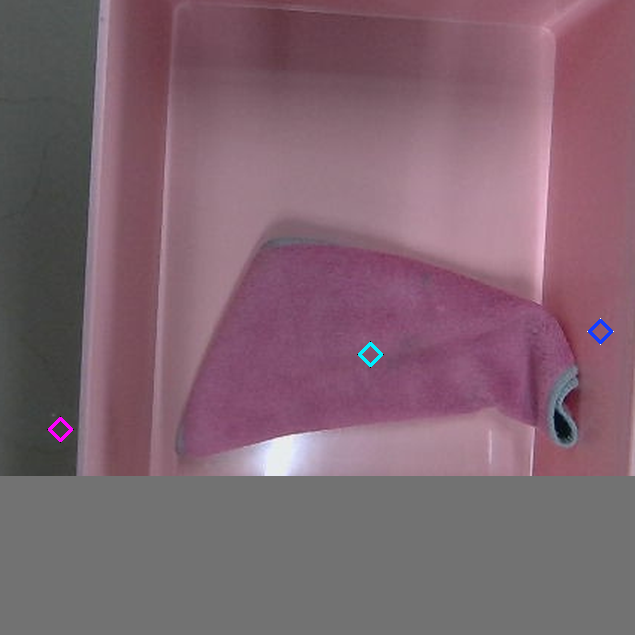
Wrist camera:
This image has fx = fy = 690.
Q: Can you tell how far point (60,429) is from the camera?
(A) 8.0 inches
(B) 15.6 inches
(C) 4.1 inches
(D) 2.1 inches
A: (B)
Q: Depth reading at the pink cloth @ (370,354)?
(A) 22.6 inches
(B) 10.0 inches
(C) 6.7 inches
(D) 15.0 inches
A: (D)
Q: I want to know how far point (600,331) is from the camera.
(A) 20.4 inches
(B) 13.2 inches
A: (B)
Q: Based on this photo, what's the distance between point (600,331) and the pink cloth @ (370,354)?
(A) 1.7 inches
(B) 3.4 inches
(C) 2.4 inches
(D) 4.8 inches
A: (D)
